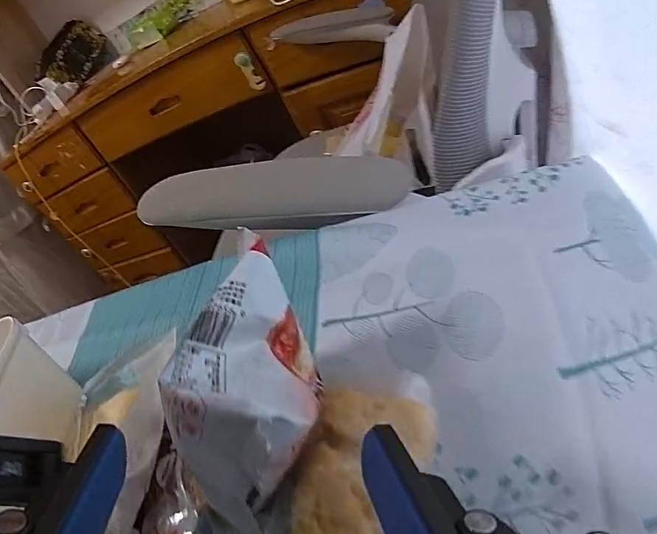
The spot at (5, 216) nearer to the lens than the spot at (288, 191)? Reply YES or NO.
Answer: NO.
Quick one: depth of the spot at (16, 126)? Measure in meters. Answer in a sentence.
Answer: The camera is 1.148 m from the spot at (16, 126).
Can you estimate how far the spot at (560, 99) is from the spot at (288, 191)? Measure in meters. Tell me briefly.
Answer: Around 0.379 m, point to point.
